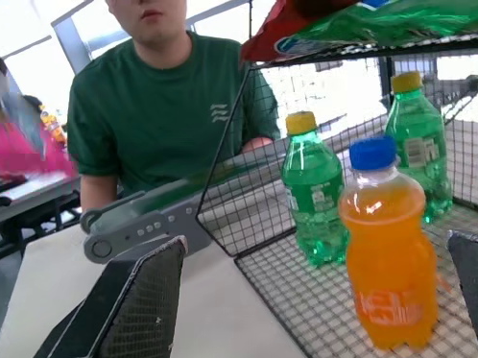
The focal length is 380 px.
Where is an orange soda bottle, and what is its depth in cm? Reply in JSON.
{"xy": [394, 250], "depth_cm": 25.7}
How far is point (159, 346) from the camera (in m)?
0.079
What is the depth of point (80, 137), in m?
0.845
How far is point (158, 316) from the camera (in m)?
0.079
